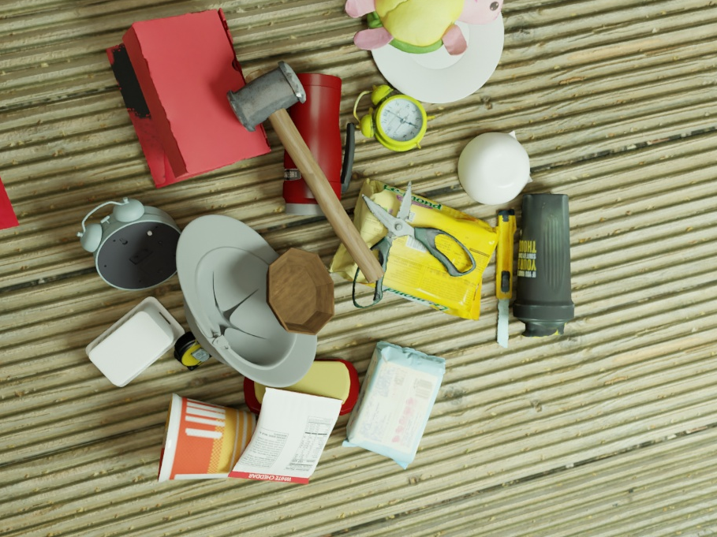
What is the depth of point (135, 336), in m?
1.03
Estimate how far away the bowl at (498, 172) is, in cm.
111.7
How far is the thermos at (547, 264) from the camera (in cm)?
112.9
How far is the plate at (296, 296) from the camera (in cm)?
104.7
